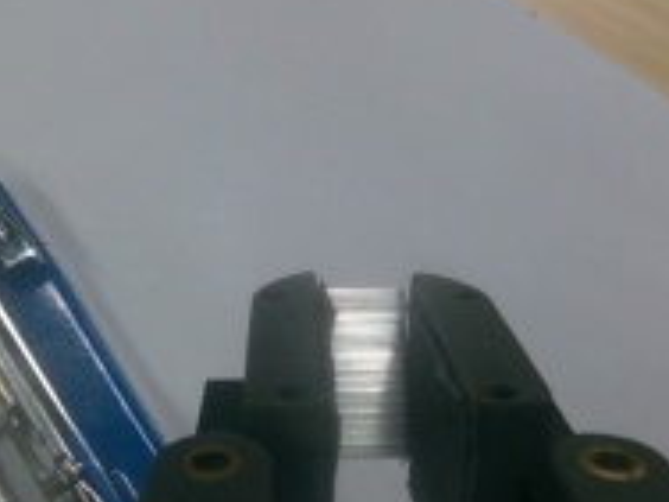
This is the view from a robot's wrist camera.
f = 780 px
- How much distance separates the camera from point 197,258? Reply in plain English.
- As far as I can tell, point 197,258 is 201 mm from the camera.
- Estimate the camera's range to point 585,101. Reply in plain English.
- From the viewpoint of this photo, point 585,101 is 230 mm away.
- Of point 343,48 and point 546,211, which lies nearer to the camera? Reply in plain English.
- Between point 343,48 and point 546,211, the lens is nearest to point 546,211.
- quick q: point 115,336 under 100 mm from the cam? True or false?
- false
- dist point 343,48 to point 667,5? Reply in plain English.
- distance from point 343,48 to point 667,5 is roughly 126 mm
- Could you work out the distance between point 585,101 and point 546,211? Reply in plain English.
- The vector from point 585,101 to point 546,211 has a length of 43 mm.
